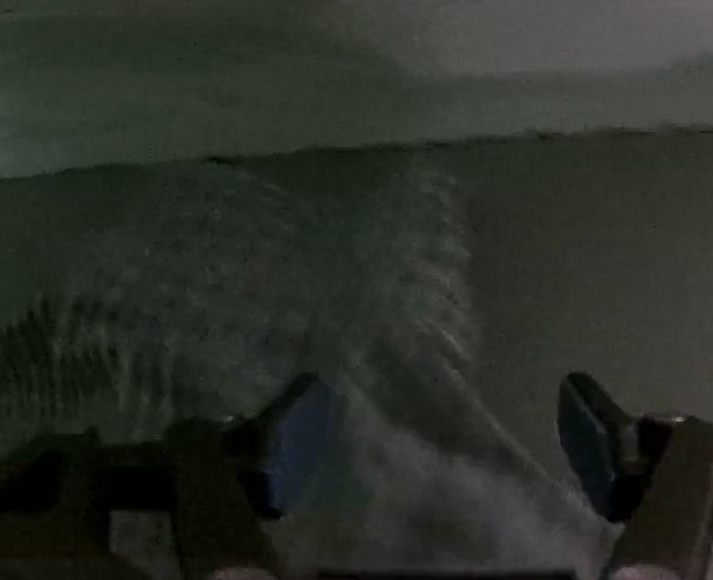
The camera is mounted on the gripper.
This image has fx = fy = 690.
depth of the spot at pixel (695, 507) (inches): 3
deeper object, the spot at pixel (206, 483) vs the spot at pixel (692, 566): spot at pixel (206, 483)
